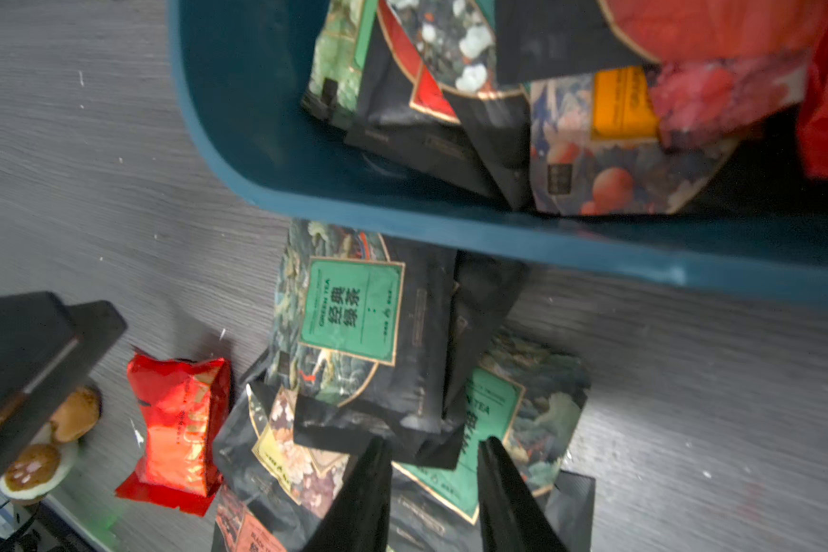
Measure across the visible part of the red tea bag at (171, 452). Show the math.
Physical size ≈ 8.1 cm
Opposite edges: (166, 506), (180, 360)
Size in the image = √((180 − 166)² + (506 − 360)²) = 147 px
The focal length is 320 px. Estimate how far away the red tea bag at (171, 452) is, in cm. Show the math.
Distance = focal length × physical size ÷ size in the image = 320 × 8.1 ÷ 147 = 17.6 cm
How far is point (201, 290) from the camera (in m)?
0.199
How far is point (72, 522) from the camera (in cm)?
29.0
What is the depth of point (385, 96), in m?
0.112
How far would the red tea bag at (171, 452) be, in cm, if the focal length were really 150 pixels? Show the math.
Distance = focal length × physical size ÷ size in the image = 150 × 8.1 ÷ 147 = 8.3 cm
